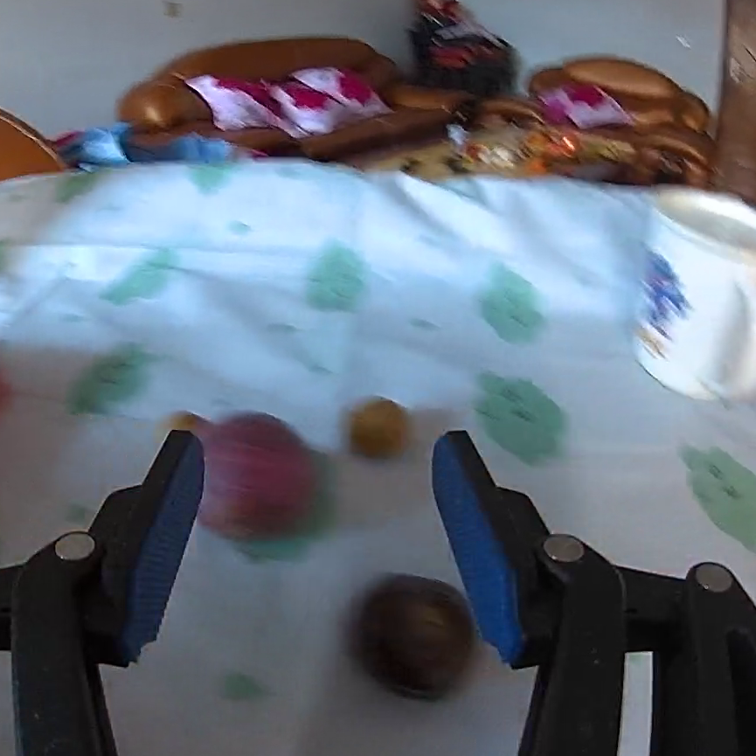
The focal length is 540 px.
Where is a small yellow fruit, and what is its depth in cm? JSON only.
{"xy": [379, 425], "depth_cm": 22.7}
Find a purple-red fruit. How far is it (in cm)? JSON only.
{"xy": [260, 475], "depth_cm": 17.5}
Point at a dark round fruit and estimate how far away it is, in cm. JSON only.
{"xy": [414, 633], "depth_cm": 13.4}
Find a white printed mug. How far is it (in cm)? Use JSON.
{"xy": [710, 297], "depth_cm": 22.0}
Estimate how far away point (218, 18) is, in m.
2.834
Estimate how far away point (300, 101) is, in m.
2.621
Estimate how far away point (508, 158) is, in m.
1.840
